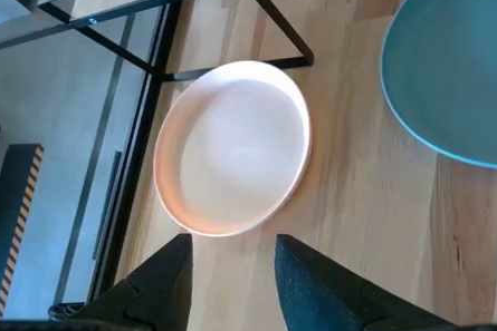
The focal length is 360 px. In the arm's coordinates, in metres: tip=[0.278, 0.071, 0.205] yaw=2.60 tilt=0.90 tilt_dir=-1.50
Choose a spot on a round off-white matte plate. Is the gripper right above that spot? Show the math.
Round off-white matte plate: pixel (231, 152)
Going straight down, the gripper lands at: (388, 290)
Error right in the picture ~ -0.131 m
Error up in the picture ~ 0.149 m
Picture right, in the arm's axes = (cos(yaw), sin(yaw)) = (cos(2.60), sin(2.60)) = (-0.857, 0.516)
Picture up, in the arm's axes = (-sin(yaw), cos(yaw)) = (-0.516, -0.857)
Move = error right * picture right + error up * picture up = -0.131 * (-0.857, 0.516) + 0.149 * (-0.516, -0.857) = (0.035, -0.195) m
Target = tip + move = (0.278, 0.071) + (0.035, -0.195) = (0.313, -0.124) m
Distance to move = sqrt(0.035**2 + (-0.195)**2) = 0.198 m
Lined up (within 0.02 m)? 0.198 >= 0.02, so no
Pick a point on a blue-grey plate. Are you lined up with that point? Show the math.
Blue-grey plate: pixel (469, 67)
Going straight down, the gripper lands at: (388, 290)
Error right in the picture ~ 0.085 m
Error up in the picture ~ 0.160 m
Picture right, in the arm's axes = (cos(yaw), sin(yaw)) = (cos(2.60), sin(2.60)) = (-0.857, 0.516)
Picture up, in the arm's axes = (-sin(yaw), cos(yaw)) = (-0.516, -0.857)
Move = error right * picture right + error up * picture up = 0.085 * (-0.857, 0.516) + 0.160 * (-0.516, -0.857) = (-0.155, -0.093) m
Target = tip + move = (0.278, 0.071) + (-0.155, -0.093) = (0.123, -0.022) m
Distance to move = sqrt((-0.155)**2 + (-0.093)**2) = 0.181 m
Lined up (within 0.02 m)? 0.181 >= 0.02, so no
